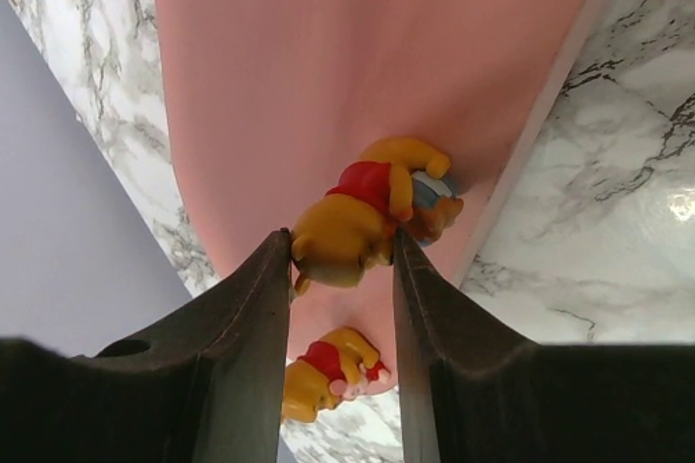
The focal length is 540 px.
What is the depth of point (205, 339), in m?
0.08
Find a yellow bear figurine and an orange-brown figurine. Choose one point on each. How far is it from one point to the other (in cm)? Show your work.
Yellow bear figurine: at (343, 237), depth: about 13.4 cm
Orange-brown figurine: at (337, 368), depth: about 23.6 cm
Gap across the image: about 7.0 cm
Depth gap = 23.6 - 13.4 = 10.2 cm
Distance = sqrt(gap across the image^2 + depth gap^2) = sqrt(7.0^2 + 10.2^2) = 12.4 cm
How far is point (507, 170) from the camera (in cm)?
15.5
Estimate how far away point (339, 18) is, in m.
0.17
